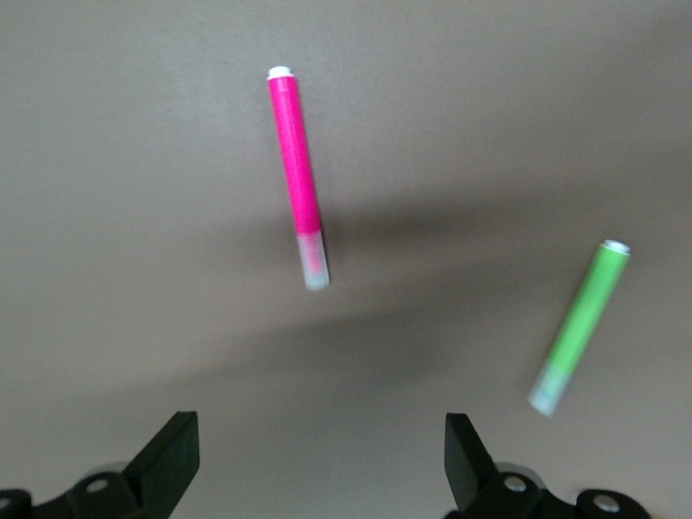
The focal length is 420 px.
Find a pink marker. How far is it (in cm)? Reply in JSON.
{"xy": [282, 81], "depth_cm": 22.6}
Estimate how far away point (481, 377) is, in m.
0.30
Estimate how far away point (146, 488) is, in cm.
11.4
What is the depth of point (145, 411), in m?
0.29
